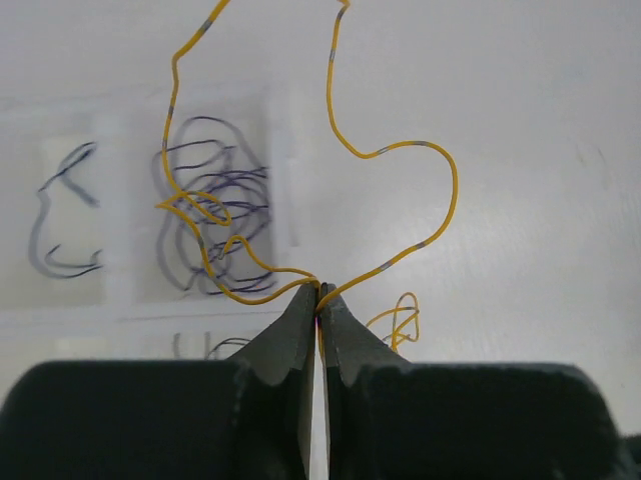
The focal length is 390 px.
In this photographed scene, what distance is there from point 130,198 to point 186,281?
0.085 meters

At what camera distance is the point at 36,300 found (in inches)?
13.03

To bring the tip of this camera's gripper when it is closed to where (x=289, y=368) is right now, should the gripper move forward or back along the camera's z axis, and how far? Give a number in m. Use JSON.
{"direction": "back", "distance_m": 0.077}

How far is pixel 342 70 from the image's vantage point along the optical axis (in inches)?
13.19

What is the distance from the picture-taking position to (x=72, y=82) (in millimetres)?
350

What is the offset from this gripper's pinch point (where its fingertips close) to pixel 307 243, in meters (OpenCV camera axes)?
(-0.011, -0.020, 0.187)

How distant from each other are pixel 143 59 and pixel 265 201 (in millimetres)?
170

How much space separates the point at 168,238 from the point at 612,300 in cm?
36.9

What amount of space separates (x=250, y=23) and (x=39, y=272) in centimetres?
28.5

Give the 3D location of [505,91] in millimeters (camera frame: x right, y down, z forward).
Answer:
(153, -130, 326)

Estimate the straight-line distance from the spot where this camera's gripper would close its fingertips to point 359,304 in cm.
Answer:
19.0

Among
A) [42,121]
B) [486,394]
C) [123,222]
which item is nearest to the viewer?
[486,394]

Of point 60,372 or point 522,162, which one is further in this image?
point 522,162

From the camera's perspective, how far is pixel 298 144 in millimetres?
337

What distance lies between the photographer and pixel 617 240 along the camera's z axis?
0.320 meters

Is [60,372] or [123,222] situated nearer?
[60,372]

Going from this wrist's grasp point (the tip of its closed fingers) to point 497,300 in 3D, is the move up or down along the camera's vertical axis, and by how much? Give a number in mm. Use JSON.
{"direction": "down", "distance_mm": 28}

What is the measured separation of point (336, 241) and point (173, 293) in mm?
141

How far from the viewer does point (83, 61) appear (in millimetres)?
350

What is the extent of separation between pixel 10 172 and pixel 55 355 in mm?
162

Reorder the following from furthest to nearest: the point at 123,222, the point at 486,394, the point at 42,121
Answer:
the point at 42,121 → the point at 123,222 → the point at 486,394

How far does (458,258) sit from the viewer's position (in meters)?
0.328

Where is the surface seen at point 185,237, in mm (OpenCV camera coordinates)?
(-118, -8, 337)

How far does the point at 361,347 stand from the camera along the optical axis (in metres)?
0.086

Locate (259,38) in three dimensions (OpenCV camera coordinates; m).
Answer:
(-0.055, -0.181, 0.340)

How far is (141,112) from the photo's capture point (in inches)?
11.62
